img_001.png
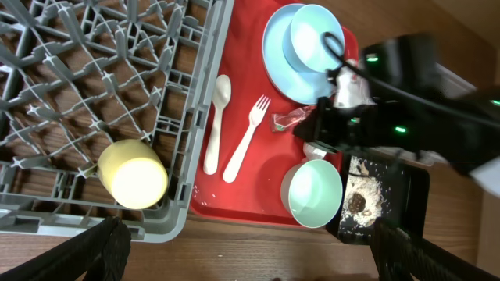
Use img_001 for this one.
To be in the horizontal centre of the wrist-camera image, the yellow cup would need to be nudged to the right.
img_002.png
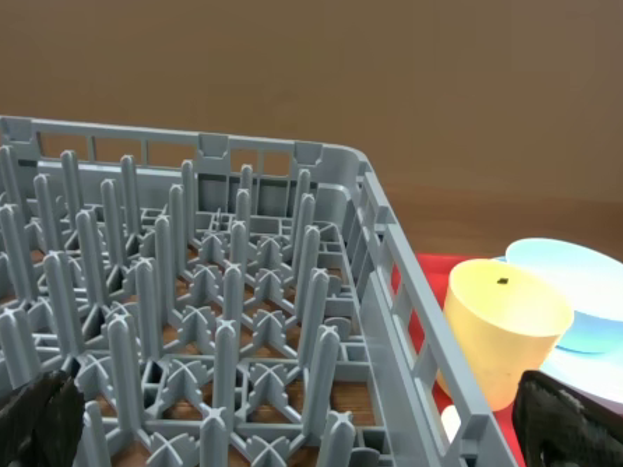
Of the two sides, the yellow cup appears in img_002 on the right.
